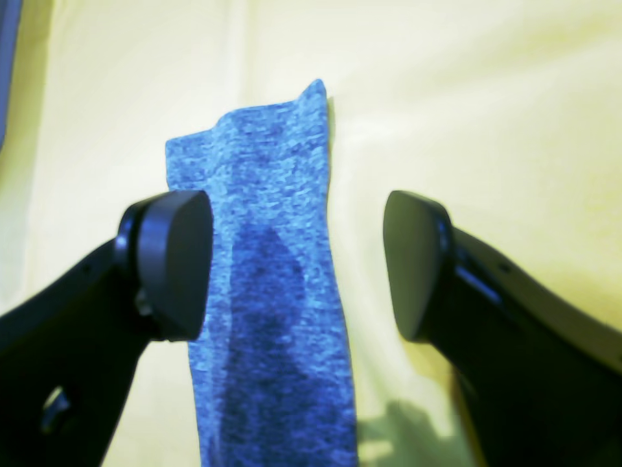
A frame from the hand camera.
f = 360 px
how far apart point (396, 344) and the sleeve strip at (270, 259)
[1] 6 cm
[2] 3 cm
-> 1
Relative to the camera, is point (437, 95) farther off than the sleeve strip at (270, 259)?
[1] No
[2] Yes
-> 1
Find the distance between point (335, 274) and the camera.
[1] 13 cm
[2] 7 cm
-> 1
